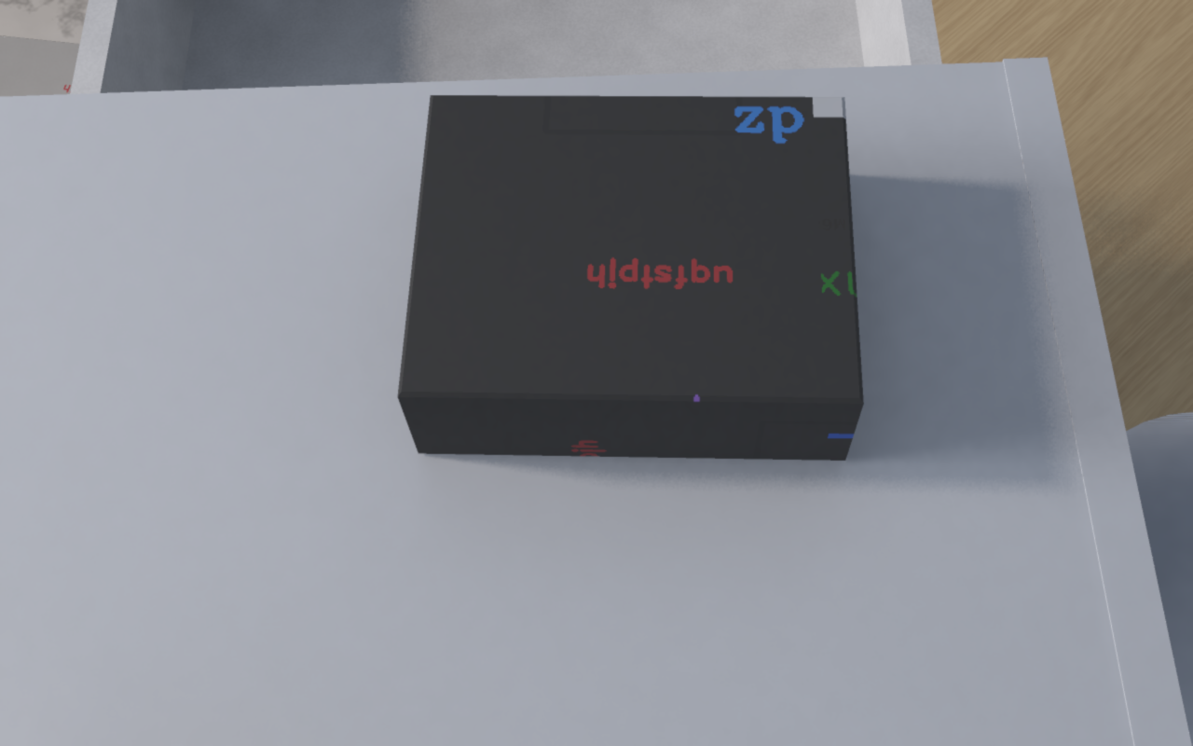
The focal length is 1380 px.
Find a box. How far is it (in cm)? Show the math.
Pixel: (634, 279)
Opposite edges: (411, 274), (856, 279)
Apparent size = √((856 - 411)² + (279 - 274)²) = 445 px
Real size ≈ 8.7 cm
Distance = focal length × real size / apparent size = 1380 × 8.7 / 445 = 27.0 cm
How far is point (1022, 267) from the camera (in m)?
0.302
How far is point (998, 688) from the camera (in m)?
0.261
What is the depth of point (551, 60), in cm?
43.3
